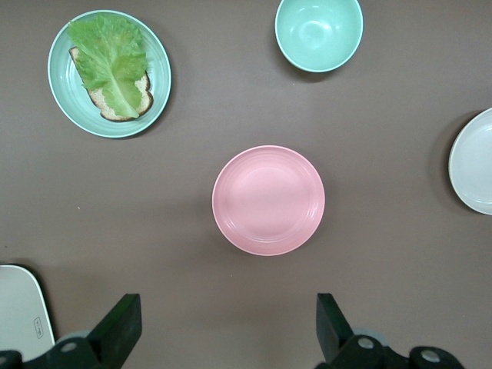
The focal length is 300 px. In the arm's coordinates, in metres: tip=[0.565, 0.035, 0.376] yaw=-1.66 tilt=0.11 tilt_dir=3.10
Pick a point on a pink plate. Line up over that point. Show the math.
Pink plate: pixel (269, 192)
Going straight down, the gripper lands at: (241, 181)
Gap right in the image ~ 0.050 m
Gap up in the image ~ -0.021 m
Image right, in the arm's axes = (cos(yaw), sin(yaw)) = (cos(-1.66), sin(-1.66)) = (-0.089, -0.996)
Image up, in the arm's axes = (-sin(yaw), cos(yaw)) = (0.996, -0.089)
Move = gap right * image right + gap up * image up = 0.050 * (-0.089, -0.996) + (-0.021) * (0.996, -0.089) = (-0.025, -0.048) m
Goal = tip + move = (0.565, 0.035) + (-0.025, -0.048) = (0.540, -0.013) m
Length of the move = sqrt((-0.025)**2 + (-0.048)**2) = 0.054 m
Lined up already (within 0.02 m)? 0.054 >= 0.02, so no
